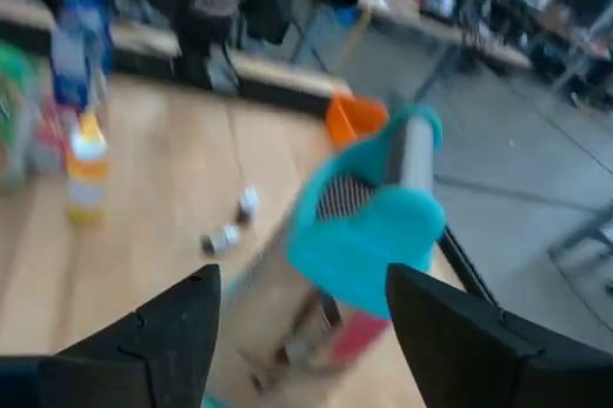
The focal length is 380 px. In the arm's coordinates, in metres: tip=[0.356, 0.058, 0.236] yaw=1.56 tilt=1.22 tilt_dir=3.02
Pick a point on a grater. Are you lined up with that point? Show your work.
Grater: at (364, 236)
Going straight down, the gripper lands: below the picture
Gap right in the picture ≈ 0.044 m
Gap up in the picture ≈ 0.054 m
Picture right, in the arm's axes = (cos(yaw), sin(yaw)) = (cos(1.56), sin(1.56)) = (0.011, 1.000)
Picture up, in the arm's axes = (-sin(yaw), cos(yaw)) = (-1.000, 0.011)
Move = gap right × picture right + gap up × picture up = 0.044 × (0.011, 1.000) + 0.054 × (-1.000, 0.011) = (-0.054, 0.045) m
Target = tip + move = (0.356, 0.058) + (-0.054, 0.045) = (0.302, 0.103) m
Distance to move = √((-0.054)² + 0.045²) = 0.070 m
Lined up (within 0.02 m)? 0.070 ≥ 0.02, so no
